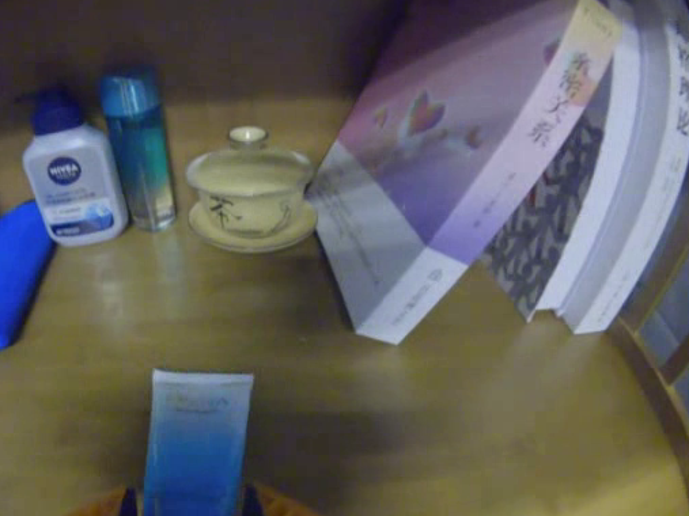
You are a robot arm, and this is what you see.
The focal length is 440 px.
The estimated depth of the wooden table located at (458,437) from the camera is 18.2cm.
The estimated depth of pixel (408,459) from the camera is 16.9cm.
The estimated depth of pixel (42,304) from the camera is 22.0cm.
